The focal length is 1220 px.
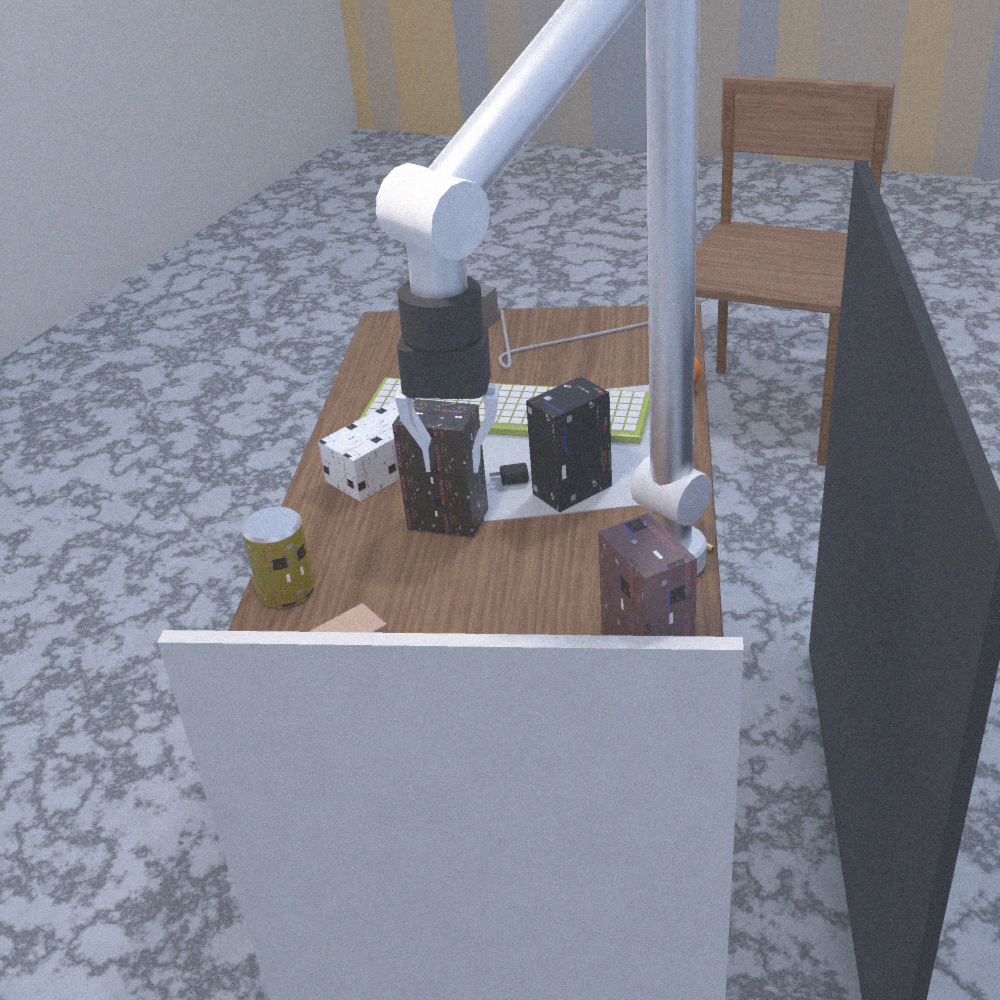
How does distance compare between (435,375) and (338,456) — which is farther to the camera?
(338,456)

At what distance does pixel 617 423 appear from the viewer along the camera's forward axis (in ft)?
5.902

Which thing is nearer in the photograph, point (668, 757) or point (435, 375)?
point (435, 375)

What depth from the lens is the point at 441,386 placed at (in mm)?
1110

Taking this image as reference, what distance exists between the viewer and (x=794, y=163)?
192.00 inches

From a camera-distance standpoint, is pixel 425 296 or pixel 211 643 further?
pixel 211 643

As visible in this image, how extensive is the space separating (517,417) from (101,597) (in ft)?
4.897

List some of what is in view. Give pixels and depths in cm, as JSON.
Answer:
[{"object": "charger", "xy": [511, 474], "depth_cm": 170.0}]

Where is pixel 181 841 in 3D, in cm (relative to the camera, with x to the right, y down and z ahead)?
(-59.5, 63.8, 228.0)

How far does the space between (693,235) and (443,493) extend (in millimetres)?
496

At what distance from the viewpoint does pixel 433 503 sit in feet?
5.273

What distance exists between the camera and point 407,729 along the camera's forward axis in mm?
1359

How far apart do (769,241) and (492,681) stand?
2184mm

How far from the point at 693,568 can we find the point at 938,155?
3908 millimetres

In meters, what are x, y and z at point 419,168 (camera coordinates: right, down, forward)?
(-0.069, -0.284, 1.043)

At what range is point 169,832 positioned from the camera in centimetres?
230.0

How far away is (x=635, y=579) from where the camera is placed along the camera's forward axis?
127.4 centimetres

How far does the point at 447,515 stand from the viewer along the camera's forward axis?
161.2 cm
